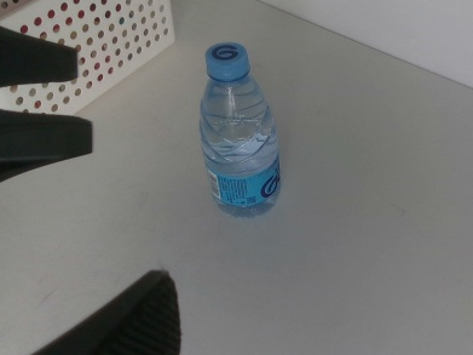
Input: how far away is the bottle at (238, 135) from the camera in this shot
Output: Roughly 44.4 centimeters from the viewpoint.
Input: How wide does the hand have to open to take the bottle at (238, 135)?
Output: That'd be about 6.2 centimeters.
